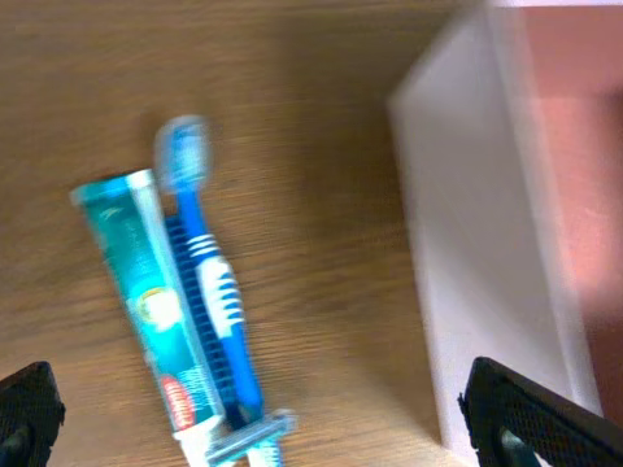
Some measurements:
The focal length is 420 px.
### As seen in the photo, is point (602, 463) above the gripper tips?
no

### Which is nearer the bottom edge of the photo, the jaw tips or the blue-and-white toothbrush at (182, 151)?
the jaw tips

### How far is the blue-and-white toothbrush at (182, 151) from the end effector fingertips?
~135 millimeters

